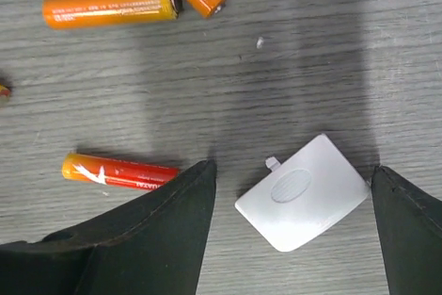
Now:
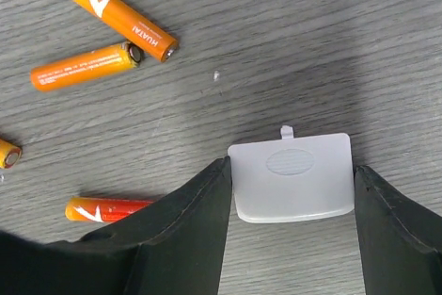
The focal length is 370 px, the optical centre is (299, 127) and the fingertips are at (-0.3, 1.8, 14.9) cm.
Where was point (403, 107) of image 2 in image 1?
[439, 103]
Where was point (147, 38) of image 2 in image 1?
out of view
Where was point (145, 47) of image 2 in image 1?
out of view
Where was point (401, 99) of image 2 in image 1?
[441, 94]
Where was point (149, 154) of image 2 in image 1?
[167, 115]
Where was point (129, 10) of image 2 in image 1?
out of view
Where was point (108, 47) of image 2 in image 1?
out of view
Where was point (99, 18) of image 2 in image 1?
out of view
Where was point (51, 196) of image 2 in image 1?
[39, 149]
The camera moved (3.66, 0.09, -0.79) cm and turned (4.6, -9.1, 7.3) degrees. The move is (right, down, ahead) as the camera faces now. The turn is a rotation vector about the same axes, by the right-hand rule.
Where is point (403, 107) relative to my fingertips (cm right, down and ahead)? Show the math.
Same point in image 1: (439, 103)
Lens distortion: small
With the camera's turn undone = (439, 103) rotated by (-4.6, 9.1, -7.3) degrees = (508, 109)
Parallax in x = 508 - 403 = 105 px
Pixels from centre = 508 - 299 = 209 px
Depth = (focal length * move right - pixels from centre * move ahead) / parallax = (370 * 3.66 - 209 * (-0.79)) / 105 = (1354.2 - (-165.11)) / 105 = 1519.31 / 105 = 14.5 cm
Right of the camera = (x - centre x) * depth / focal length = (403 - 299) * 14.5 / 370 = 4.1 cm
Down from the camera = (y - centre y) * depth / focal length = (107 - 127) * 14.5 / 370 = -0.8 cm
From the fingertips = (right, down, depth) - fingertips = (4.1, -0.8, 14.5) - (-0.3, 1.8, 14.9) = (4.4, -2.6, -0.4) cm
Between the fingers? no
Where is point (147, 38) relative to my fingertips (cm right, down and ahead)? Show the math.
Same point in image 1: out of view, so can't triangulate
Estimated depth ~ 13.2 cm
Right of the camera = (x - centre x) * depth / focal length = (147 - 299) * 13.2 / 370 = -5.4 cm
Down from the camera = (y - centre y) * depth / focal length = (38 - 127) * 13.2 / 370 = -3.2 cm
From the fingertips = (right, down, depth) - fingertips = (-5.4, -3.2, 13.2) - (-0.3, 1.8, 14.9) = (-5.1, -5.0, -1.7) cm
Between the fingers? no
